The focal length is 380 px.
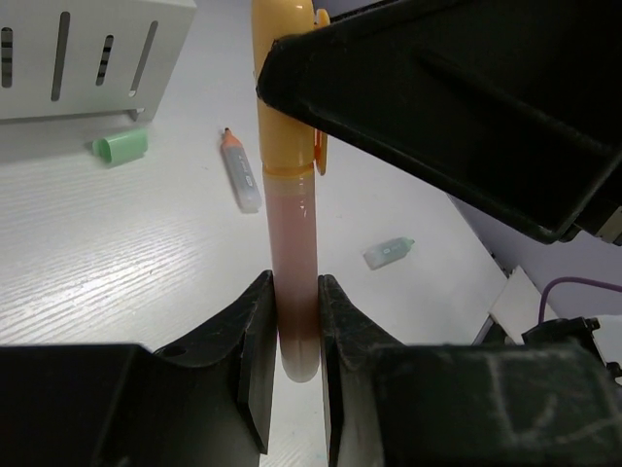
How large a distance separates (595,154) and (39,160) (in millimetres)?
354

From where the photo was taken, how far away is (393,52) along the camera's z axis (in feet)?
0.27

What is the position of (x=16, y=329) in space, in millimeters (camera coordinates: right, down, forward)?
(-189, 57, 239)

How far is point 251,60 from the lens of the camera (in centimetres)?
53.0

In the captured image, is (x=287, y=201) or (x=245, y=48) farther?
(x=245, y=48)

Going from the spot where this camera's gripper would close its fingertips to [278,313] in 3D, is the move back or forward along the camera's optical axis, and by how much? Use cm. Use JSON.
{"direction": "back", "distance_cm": 4.8}

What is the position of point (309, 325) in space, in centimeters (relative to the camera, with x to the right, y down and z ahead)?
(-0.1, 2.1, 9.2)

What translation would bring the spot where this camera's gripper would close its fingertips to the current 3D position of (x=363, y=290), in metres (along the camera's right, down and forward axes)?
(0.064, 0.043, 0.292)

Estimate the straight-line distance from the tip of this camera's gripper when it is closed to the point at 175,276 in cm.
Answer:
20.1

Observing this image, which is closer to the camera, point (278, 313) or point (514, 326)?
point (278, 313)

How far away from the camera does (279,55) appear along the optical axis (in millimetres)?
81

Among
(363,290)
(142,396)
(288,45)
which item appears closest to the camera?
(142,396)

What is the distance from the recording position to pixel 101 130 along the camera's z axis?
34.1 cm

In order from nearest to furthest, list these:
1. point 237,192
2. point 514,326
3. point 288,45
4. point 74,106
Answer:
point 288,45 → point 74,106 → point 237,192 → point 514,326

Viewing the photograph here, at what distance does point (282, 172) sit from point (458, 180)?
0.144ft

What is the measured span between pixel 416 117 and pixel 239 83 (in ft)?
1.49

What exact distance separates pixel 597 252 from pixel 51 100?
2.493ft

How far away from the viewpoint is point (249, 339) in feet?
0.28

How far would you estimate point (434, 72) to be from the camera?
0.08 metres

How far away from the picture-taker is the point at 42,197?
0.28 meters

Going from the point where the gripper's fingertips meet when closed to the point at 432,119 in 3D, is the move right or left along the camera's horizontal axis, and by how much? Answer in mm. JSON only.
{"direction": "right", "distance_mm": 33}

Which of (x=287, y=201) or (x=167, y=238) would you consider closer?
(x=287, y=201)

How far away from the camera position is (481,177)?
3.60 inches

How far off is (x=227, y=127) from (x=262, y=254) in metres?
0.16

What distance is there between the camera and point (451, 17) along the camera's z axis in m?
0.08

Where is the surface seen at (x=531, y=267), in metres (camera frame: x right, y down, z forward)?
(0.399, 0.051, 0.693)

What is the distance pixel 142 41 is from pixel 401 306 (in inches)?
14.93
